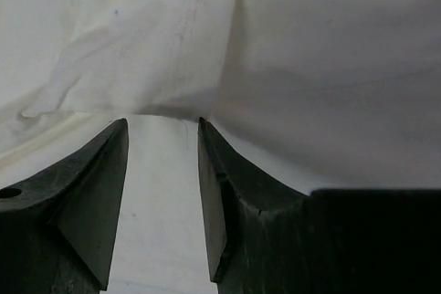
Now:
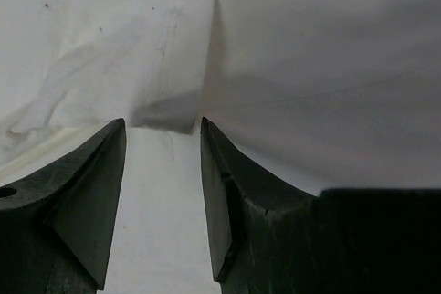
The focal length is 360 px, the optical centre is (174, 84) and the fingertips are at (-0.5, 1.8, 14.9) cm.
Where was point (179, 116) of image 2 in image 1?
[195, 104]
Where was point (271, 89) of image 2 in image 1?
[293, 78]
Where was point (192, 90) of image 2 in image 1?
[210, 78]
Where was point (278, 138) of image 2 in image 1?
[298, 129]
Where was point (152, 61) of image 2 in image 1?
[170, 46]
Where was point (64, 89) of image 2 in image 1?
[77, 74]
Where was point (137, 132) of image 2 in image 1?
[150, 120]
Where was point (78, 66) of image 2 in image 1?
[92, 50]
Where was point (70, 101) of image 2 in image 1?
[83, 86]
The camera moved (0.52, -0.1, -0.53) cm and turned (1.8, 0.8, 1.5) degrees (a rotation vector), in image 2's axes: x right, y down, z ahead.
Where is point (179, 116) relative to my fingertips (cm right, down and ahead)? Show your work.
Same point in image 1: (195, 104)
Lens distortion: small
Corrected for the turn = (195, 104) rotated by (-1.8, -0.8, -1.5) degrees = (191, 115)
Disparity in x = 191 − 179 = 12 px
Pixels from centre = 191 − 174 = 17 px
Depth = (focal length × move right − pixels from centre × move ahead) ÷ disparity = (360 × 0.52 − 17 × (-0.53)) ÷ 12 = (187.2 − (-9.01)) ÷ 12 = 196.21 ÷ 12 = 16.4 cm
Right of the camera = (x − centre x) × depth ÷ focal length = (179 − 174) × 16.4 ÷ 360 = 0.2 cm
Down from the camera = (y − centre y) × depth ÷ focal length = (116 − 84) × 16.4 ÷ 360 = 1.5 cm
Offset = (right, down, depth) − fingertips = (0.2, 1.5, 16.4) − (-0.5, 1.8, 14.9) = (0.7, -0.3, 1.5) cm
Between the fingers? maybe
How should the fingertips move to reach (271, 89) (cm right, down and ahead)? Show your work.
Same point in image 1: (293, 78)
Lens distortion: small
Corrected for the turn = (293, 78) rotated by (-1.8, -0.8, -1.5) degrees = (287, 86)
Disparity in x = 287 − 271 = 16 px
Pixels from centre = 287 − 174 = 113 px
Depth = (focal length × move right − pixels from centre × move ahead) ÷ disparity = (360 × 0.52 − 113 × (-0.53)) ÷ 16 = (187.2 − (-59.89)) ÷ 16 = 247.09 ÷ 16 = 15.4 cm
Right of the camera = (x − centre x) × depth ÷ focal length = (271 − 174) × 15.4 ÷ 360 = 4.1 cm
Down from the camera = (y − centre y) × depth ÷ focal length = (89 − 84) × 15.4 ÷ 360 = 0.2 cm
Offset = (right, down, depth) − fingertips = (4.1, 0.2, 15.4) − (-0.5, 1.8, 14.9) = (4.6, -1.6, 0.5) cm
Between the fingers? no
